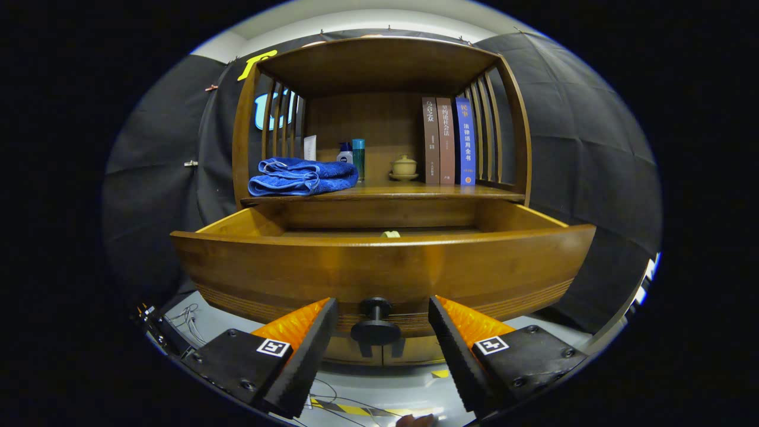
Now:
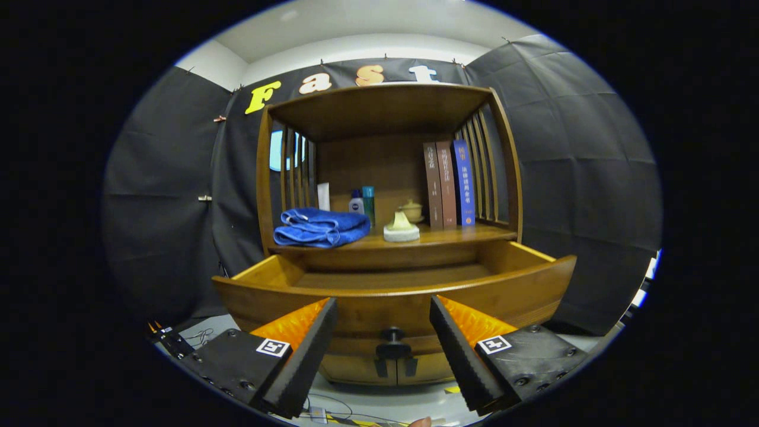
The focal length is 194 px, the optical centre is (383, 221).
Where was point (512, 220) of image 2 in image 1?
[518, 181]
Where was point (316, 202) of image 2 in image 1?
[302, 155]
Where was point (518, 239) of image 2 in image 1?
[525, 203]
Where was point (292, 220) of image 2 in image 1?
[269, 169]
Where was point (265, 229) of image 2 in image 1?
[239, 180]
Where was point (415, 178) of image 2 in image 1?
[411, 135]
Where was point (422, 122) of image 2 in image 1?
[423, 79]
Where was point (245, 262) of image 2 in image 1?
hidden
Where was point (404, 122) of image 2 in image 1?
[403, 77]
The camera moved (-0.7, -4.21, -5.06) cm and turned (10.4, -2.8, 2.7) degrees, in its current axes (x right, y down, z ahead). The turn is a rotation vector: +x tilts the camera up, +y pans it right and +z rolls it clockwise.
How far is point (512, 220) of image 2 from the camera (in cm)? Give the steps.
Match in image 1: (518, 181)
Lens distortion: too large to triangulate
Depth ≈ 34.2 cm
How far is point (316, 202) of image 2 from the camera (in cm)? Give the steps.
Match in image 1: (302, 155)
Lens distortion: too large to triangulate
Depth ≈ 65.0 cm
